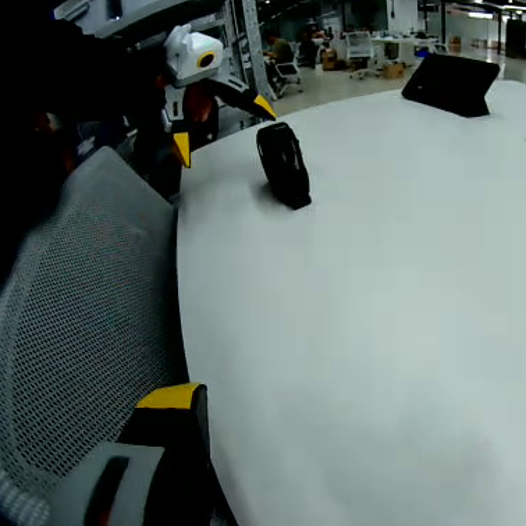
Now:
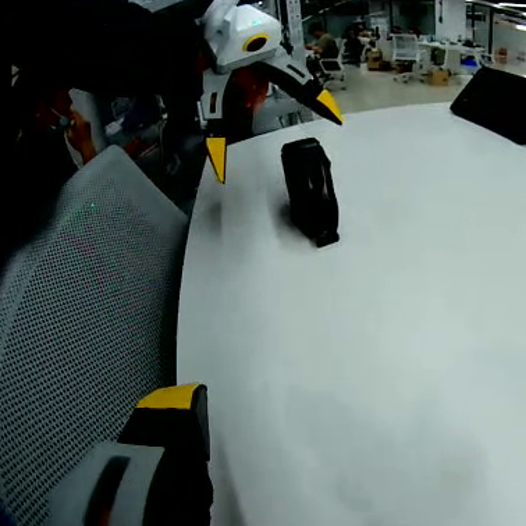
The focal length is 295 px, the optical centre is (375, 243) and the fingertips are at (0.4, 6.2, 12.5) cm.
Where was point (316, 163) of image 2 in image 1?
[287, 140]
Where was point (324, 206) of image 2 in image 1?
[297, 175]
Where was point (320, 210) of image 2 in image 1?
[293, 180]
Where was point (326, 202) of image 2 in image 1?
[298, 171]
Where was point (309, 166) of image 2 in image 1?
[282, 142]
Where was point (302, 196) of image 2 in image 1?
[277, 169]
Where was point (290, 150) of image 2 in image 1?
[264, 133]
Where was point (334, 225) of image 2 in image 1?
[306, 191]
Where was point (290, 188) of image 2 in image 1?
[265, 165]
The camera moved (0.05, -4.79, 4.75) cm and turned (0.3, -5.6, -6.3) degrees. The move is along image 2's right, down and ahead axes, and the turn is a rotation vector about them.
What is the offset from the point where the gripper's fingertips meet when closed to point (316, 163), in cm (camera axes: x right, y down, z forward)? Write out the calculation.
In image 1: (287, 140)
Lens distortion: too large to triangulate
Depth by eye ≈ 27.1 cm
Right of the camera ≈ -5.6 cm
Down from the camera ≈ -7.6 cm
From the fingertips = (right, down, depth) − fingertips = (-5.6, -7.6, 27.1) − (0.4, 6.2, 12.5) = (-6.0, -13.8, 14.6) cm
Between the fingers? no
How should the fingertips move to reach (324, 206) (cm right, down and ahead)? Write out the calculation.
In image 1: (297, 175)
Lens distortion: too large to triangulate
Depth by eye ≈ 27.8 cm
Right of the camera = (x − centre x) × depth / focal length = (324 − 375) × 27.8 / 295 = -4.8 cm
Down from the camera = (y − centre y) × depth / focal length = (206 − 243) × 27.8 / 295 = -3.5 cm
From the fingertips = (right, down, depth) − fingertips = (-4.8, -3.5, 27.8) − (0.4, 6.2, 12.5) = (-5.2, -9.7, 15.3) cm
Between the fingers? no
